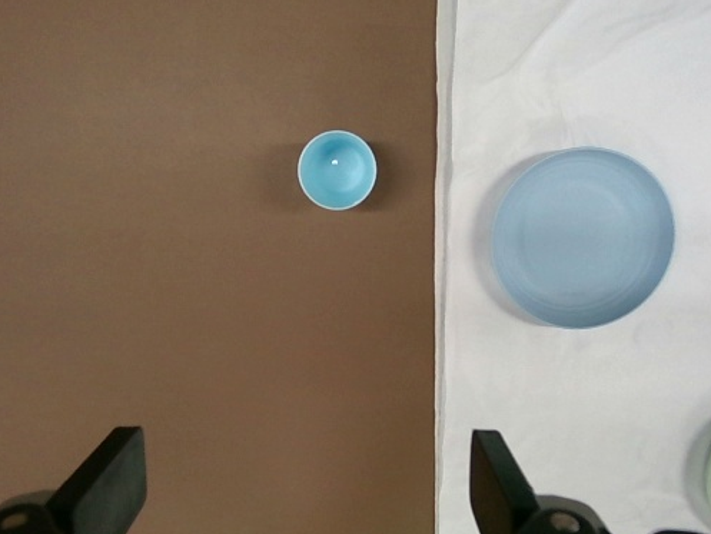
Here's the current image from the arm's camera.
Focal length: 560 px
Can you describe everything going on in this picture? The view looks down on a surface that is plain brown on the left and covered with white cloth on the right. A small, round turquoise cup or bowl sits on the brown part, and a pale blue plate rests on the cloth. Two dark gripper fingers reach in from the bottom, and a pale object is cut off at the lower right edge.
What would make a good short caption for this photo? Blue tableware beneath a robot gripper
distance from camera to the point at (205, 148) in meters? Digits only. 0.618
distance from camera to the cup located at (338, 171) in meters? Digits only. 0.609
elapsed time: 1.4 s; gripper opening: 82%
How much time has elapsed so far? The elapsed time is 1.4 s.
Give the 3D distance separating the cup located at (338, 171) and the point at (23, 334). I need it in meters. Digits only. 0.427
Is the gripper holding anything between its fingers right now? No, there is nothing held between the fingers.
